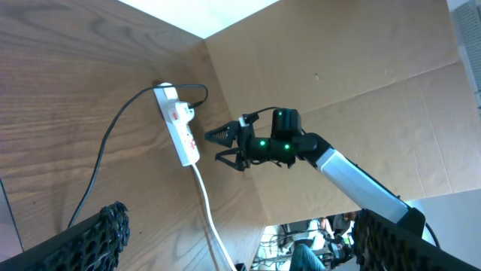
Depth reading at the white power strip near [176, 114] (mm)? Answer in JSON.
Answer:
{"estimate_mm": 565}
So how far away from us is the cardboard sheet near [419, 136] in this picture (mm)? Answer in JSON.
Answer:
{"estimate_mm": 794}
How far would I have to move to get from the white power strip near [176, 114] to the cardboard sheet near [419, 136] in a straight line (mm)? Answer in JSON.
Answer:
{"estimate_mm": 771}
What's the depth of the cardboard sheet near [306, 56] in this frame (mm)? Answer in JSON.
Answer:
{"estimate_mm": 869}
